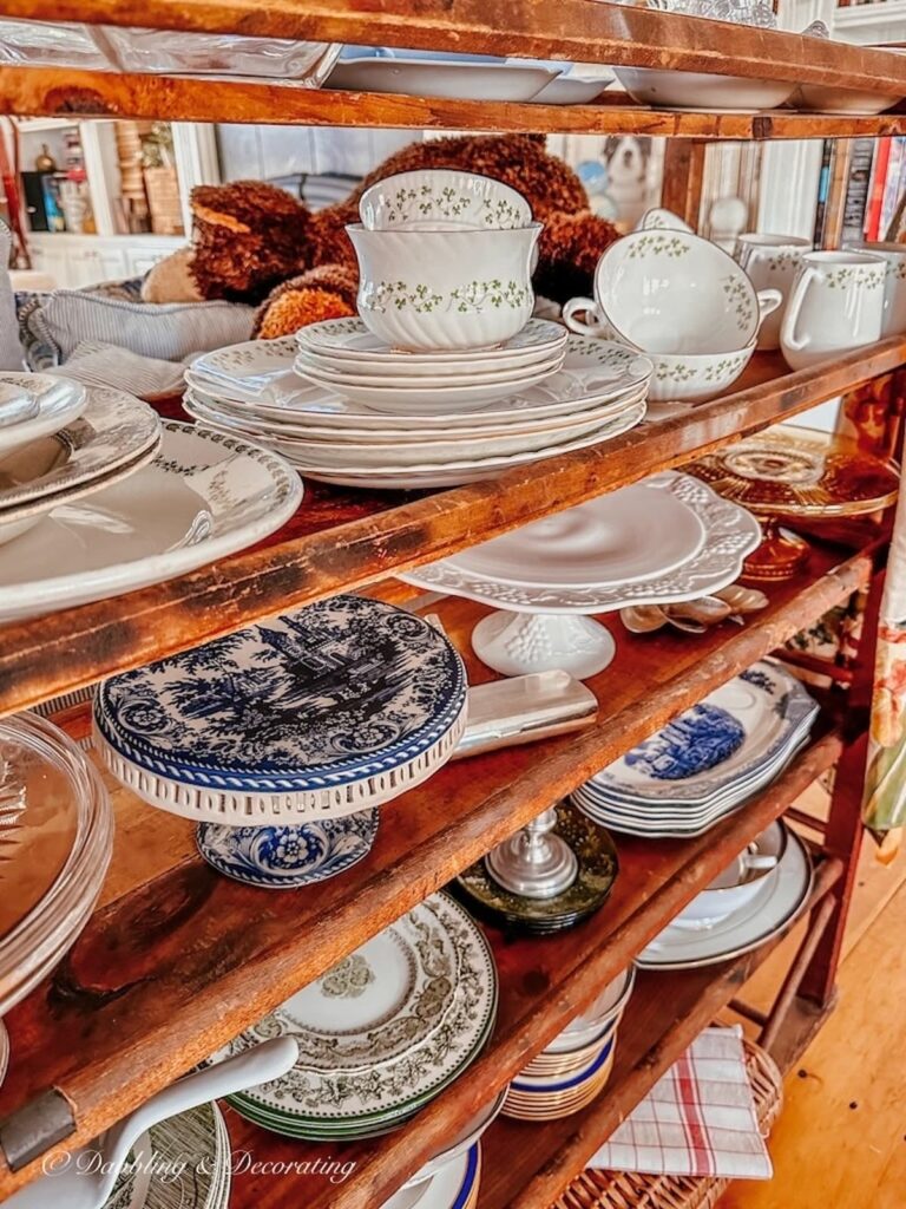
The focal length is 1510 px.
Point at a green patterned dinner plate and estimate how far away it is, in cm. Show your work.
Pixel: (380, 1026)
Edges: (263, 1118), (486, 942)
Size in pixels = sqrt((486 - 263)^2 + (1118 - 942)^2) = 284 px
Actual size ≈ 20.6 cm
Depth = focal length * actual size / size in pixels = 1510 * 20.6 / 284 = 109.5 cm
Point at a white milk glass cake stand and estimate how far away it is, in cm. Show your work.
Pixel: (593, 570)
Edges: (417, 586), (750, 515)
Size in pixels = sqrt((750 - 417)^2 + (586 - 515)^2) = 340 px
Actual size ≈ 25.2 cm
Depth = focal length * actual size / size in pixels = 1510 * 25.2 / 340 = 111.9 cm
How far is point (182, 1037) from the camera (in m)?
0.782
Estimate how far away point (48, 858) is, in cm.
79.0
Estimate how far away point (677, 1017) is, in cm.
136.7
